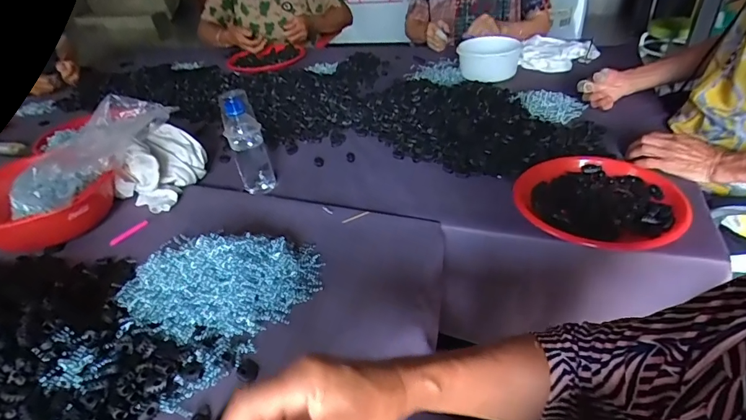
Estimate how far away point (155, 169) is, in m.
0.722
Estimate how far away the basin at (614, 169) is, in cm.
63.1
